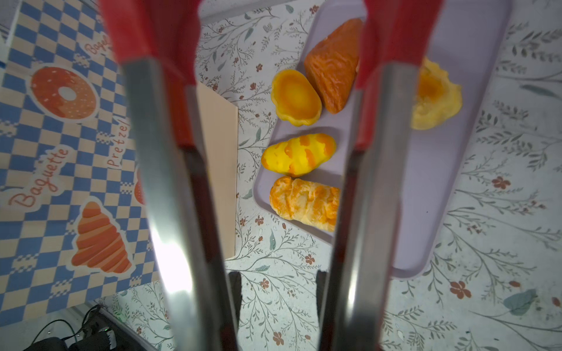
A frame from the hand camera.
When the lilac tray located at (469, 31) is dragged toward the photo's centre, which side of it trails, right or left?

right

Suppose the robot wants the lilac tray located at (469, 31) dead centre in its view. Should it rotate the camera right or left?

right

